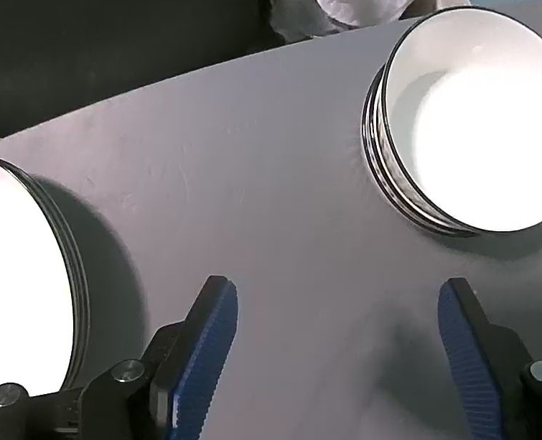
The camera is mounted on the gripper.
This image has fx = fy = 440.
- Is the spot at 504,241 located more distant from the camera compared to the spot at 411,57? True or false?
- true
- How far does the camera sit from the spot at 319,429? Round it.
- 27 cm
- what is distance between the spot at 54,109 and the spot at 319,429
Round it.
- 47 cm
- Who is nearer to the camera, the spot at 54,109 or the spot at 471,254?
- the spot at 471,254
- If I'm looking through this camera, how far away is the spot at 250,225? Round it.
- 27 cm
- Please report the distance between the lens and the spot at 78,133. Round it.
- 27 cm
